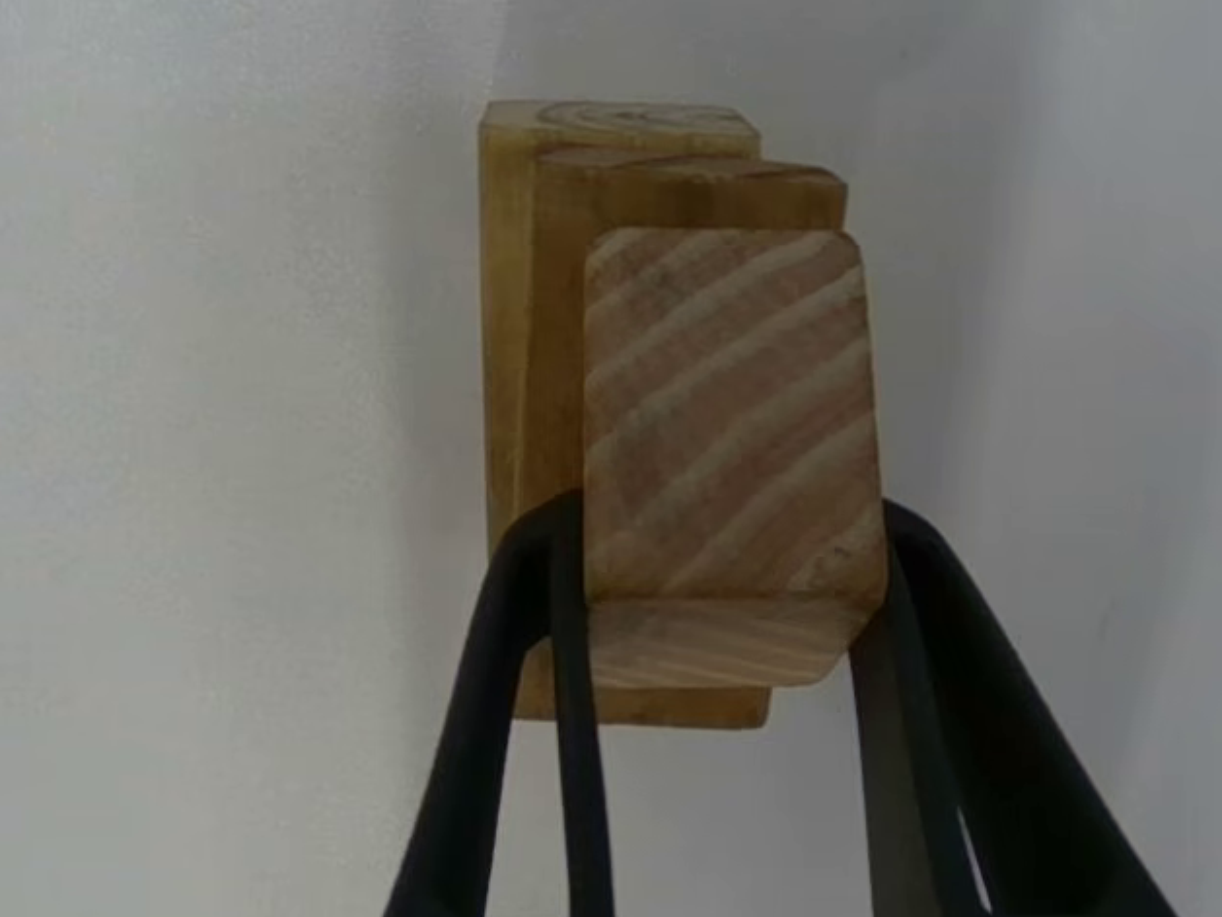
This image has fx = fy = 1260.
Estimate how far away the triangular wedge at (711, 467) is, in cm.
10.5
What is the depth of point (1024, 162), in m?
0.156
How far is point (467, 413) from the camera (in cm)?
16.6
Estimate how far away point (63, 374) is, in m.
0.160
